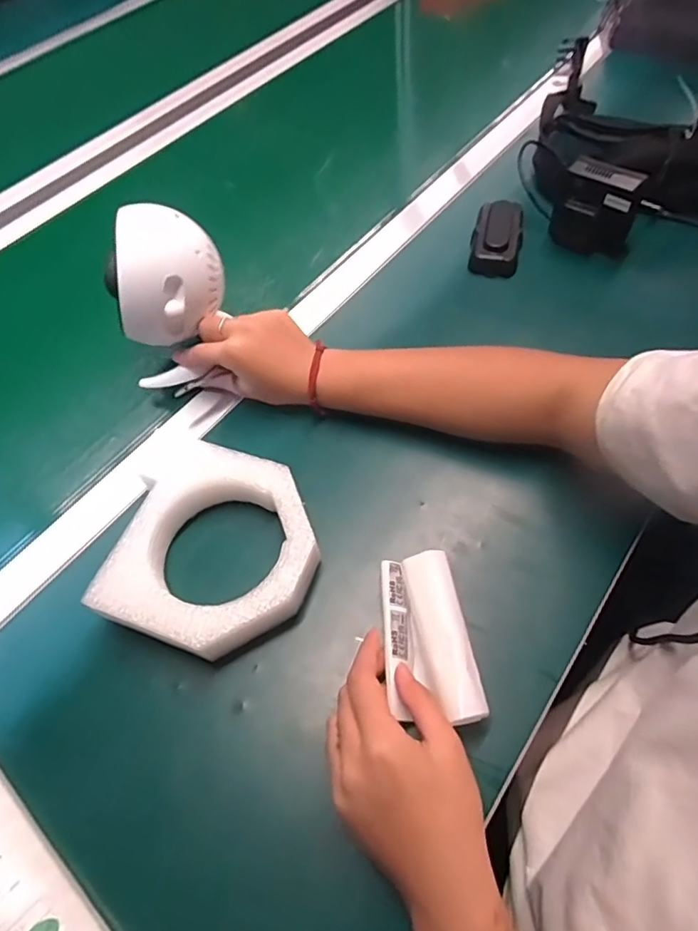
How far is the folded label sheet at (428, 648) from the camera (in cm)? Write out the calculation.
Edge pixels: (415, 554), (457, 726)
Actual size ≈ 11.7 cm
Size in the image = √((457 − 415)² + (726 − 554)²) = 177 px
Focal length ≈ 520 px
Distance from the camera = focal length × actual size ÷ size in the image = 520 × 11.7 ÷ 177 = 34.4 cm
